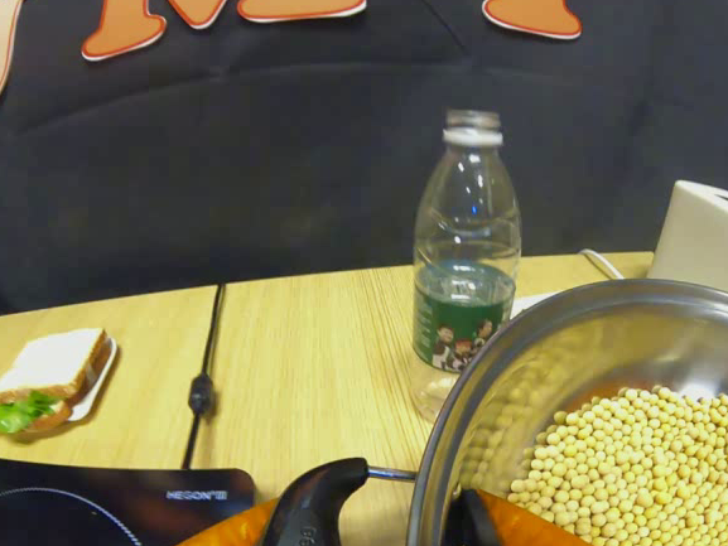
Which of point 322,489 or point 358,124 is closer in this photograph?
point 322,489

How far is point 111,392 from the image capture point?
0.30 metres

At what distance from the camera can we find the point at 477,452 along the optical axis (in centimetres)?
14.3

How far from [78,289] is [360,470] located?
603 mm

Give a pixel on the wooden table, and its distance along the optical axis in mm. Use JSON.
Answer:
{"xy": [319, 370], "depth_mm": 328}

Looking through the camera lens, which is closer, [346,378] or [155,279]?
[346,378]

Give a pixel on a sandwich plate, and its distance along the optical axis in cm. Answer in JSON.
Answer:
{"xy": [48, 373], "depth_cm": 26.4}

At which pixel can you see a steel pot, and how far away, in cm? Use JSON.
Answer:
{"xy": [573, 362], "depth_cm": 18.0}

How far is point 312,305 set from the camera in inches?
16.76

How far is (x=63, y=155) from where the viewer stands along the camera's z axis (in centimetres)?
40.8

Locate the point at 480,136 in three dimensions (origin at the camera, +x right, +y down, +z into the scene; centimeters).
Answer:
(5.8, -8.1, 18.8)

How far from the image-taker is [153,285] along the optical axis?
529mm

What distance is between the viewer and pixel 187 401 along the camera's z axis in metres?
0.29

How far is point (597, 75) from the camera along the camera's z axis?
403 mm

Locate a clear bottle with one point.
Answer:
[467,254]

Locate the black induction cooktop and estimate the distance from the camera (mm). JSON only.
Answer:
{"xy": [67, 513], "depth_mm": 136}

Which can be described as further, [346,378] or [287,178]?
[287,178]

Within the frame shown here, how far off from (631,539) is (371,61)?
518mm

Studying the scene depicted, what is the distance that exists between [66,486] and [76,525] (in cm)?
3.4

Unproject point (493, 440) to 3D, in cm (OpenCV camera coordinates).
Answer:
(5.8, 8.3, 15.5)

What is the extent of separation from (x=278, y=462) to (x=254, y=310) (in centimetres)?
21.7

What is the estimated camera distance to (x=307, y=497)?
0.11m
